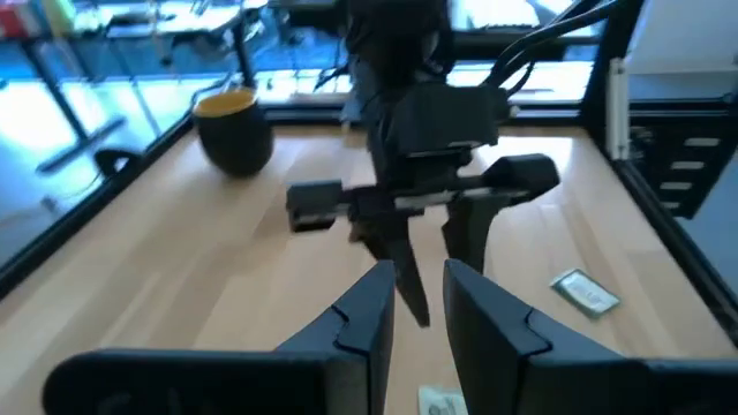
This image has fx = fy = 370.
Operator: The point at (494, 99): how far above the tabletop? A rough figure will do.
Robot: Its height is 22 centimeters.
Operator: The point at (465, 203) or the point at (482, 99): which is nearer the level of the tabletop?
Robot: The point at (465, 203) is lower.
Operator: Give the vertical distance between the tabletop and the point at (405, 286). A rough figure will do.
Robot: It's 12 centimeters up.
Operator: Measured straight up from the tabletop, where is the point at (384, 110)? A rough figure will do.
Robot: Its height is 20 centimeters.
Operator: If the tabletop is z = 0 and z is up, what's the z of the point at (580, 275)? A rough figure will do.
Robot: Its height is 0 centimeters.
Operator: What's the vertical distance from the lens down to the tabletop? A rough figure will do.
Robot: It's 30 centimeters up.
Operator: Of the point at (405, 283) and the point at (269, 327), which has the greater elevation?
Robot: The point at (405, 283) is higher.
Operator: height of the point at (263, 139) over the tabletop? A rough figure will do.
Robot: It's 5 centimeters up.
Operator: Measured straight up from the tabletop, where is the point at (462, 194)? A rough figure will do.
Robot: It's 15 centimeters up.
